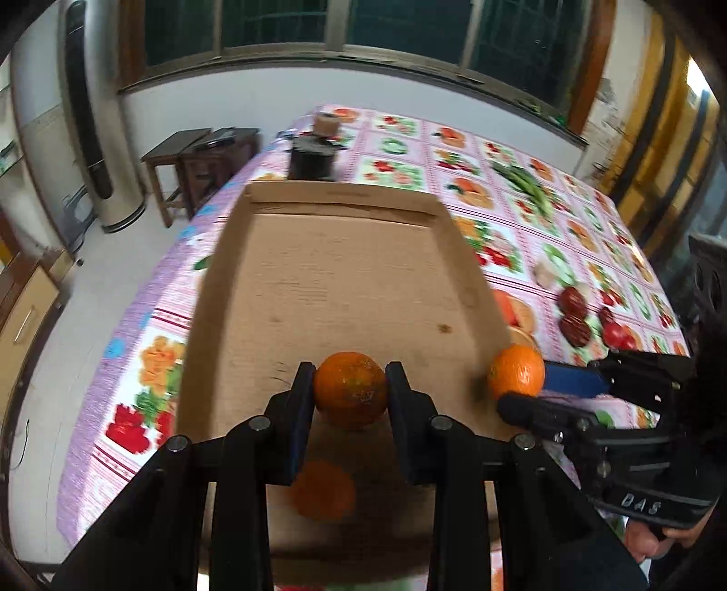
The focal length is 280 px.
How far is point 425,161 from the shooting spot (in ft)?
1.398

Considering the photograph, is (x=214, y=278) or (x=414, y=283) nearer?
(x=214, y=278)

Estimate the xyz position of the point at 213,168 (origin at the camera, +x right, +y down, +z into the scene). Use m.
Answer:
(-0.639, -0.607, 1.100)

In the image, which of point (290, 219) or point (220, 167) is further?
point (220, 167)

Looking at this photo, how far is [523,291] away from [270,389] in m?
0.263

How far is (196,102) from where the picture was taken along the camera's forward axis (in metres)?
1.097

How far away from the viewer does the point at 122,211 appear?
1.281m

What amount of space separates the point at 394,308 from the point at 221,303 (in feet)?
0.431

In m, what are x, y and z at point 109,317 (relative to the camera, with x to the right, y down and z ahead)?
(-1.122, 0.089, 0.949)

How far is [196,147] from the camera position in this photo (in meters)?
1.014

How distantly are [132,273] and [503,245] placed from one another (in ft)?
5.049

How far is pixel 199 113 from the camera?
1.156 metres

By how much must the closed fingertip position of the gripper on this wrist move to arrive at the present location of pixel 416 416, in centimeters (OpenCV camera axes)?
(2.2, 0.4, -4.6)

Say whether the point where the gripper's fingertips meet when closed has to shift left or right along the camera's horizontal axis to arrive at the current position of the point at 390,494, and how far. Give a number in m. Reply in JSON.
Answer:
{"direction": "right", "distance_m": 0.024}

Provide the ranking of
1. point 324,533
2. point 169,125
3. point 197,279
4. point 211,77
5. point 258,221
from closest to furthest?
point 324,533, point 197,279, point 258,221, point 211,77, point 169,125

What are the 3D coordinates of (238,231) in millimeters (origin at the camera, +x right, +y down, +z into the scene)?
(-98, -59, 229)

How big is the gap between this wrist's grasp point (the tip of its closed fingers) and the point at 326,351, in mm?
57

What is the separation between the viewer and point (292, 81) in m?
1.031

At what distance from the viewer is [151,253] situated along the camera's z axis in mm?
1212

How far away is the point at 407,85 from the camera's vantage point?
99.3cm

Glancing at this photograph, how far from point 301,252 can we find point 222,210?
11.7 cm

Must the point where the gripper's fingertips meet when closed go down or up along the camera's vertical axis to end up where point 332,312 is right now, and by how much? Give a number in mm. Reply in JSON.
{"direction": "up", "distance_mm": 24}

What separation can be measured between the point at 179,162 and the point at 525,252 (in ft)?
4.563

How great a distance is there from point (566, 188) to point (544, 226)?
29.7cm

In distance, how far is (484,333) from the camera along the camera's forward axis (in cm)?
20.1

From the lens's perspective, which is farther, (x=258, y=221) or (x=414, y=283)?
(x=258, y=221)

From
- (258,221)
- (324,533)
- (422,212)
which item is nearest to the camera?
(324,533)
